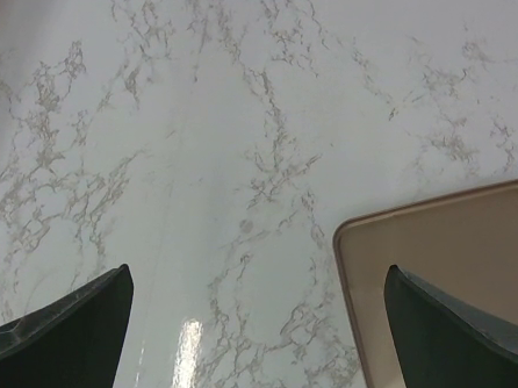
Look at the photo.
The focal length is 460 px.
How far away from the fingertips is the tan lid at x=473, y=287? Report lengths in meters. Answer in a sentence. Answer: The Euclidean distance from the gripper fingertips to the tan lid at x=473, y=287 is 0.285 m.
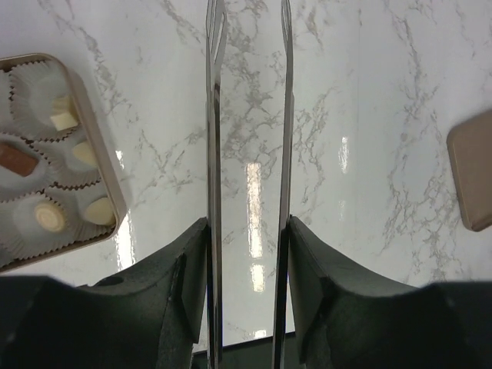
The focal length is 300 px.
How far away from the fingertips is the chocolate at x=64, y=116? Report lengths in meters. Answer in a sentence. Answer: The Euclidean distance from the gripper fingertips to the chocolate at x=64, y=116 is 0.248 m.
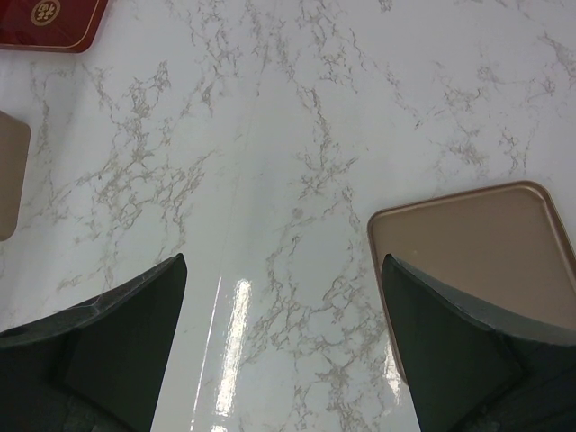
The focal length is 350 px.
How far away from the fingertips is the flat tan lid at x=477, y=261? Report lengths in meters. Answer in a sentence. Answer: The Euclidean distance from the gripper fingertips to the flat tan lid at x=477, y=261 is 0.289 m.
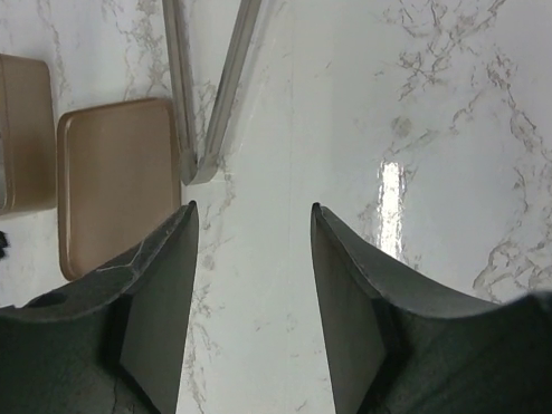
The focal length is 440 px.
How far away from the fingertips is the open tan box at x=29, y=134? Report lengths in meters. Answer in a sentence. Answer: The Euclidean distance from the gripper fingertips to the open tan box at x=29, y=134 is 0.429 m.
